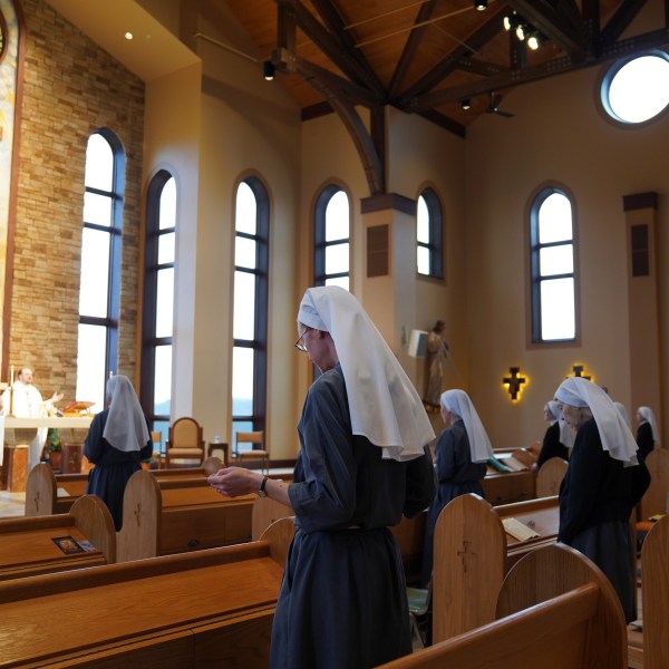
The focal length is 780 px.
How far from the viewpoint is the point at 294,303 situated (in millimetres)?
14617

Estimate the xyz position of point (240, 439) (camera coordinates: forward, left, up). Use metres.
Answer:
(12.98, 1.56, -1.74)

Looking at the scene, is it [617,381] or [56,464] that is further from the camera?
[617,381]

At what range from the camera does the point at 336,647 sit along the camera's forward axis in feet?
6.63

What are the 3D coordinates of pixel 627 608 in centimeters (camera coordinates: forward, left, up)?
(397, -148, -139)

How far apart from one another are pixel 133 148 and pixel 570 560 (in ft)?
43.4

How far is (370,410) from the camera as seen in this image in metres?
2.10

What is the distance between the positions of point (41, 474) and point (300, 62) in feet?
26.2

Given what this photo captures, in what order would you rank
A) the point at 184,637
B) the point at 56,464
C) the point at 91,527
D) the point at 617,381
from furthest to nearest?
the point at 617,381, the point at 56,464, the point at 91,527, the point at 184,637

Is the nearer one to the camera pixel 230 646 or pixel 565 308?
pixel 230 646

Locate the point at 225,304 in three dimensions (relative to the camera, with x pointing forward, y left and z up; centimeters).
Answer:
(1330, 184, 50)

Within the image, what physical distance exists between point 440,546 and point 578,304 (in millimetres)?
10579

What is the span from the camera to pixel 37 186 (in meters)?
12.6

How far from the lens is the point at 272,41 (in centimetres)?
1376

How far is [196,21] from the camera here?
12992 mm

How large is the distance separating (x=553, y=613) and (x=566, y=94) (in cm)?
1380

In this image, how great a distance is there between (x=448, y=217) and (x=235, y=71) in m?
4.74

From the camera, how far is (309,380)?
46.5 ft

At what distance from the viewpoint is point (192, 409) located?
12.6 metres

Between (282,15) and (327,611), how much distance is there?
10591 mm

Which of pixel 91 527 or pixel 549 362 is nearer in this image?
pixel 91 527

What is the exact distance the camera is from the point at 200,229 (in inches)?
509

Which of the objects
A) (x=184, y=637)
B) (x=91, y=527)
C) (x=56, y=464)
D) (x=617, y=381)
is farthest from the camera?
(x=617, y=381)
